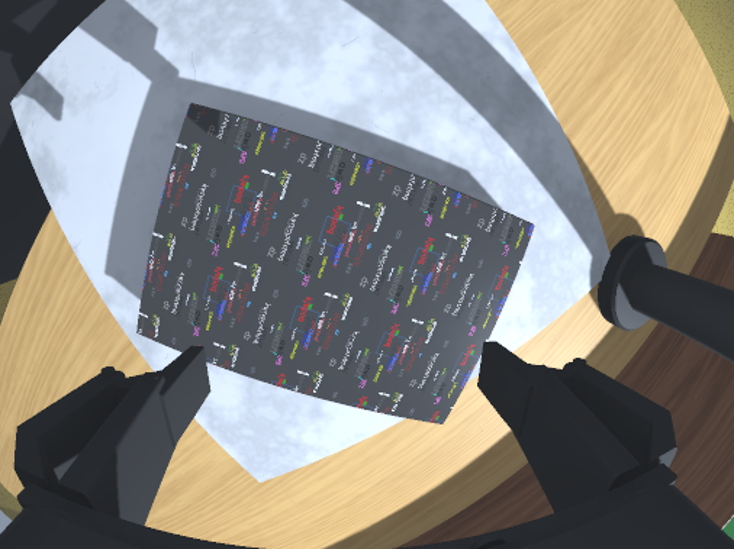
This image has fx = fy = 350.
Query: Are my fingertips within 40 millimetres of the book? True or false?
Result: False.
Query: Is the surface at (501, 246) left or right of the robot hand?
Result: Right.
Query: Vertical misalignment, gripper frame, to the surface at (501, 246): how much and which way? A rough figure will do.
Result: 32 millimetres up.
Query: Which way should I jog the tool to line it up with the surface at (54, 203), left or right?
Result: Left.
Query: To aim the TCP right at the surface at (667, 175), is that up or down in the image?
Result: Up.
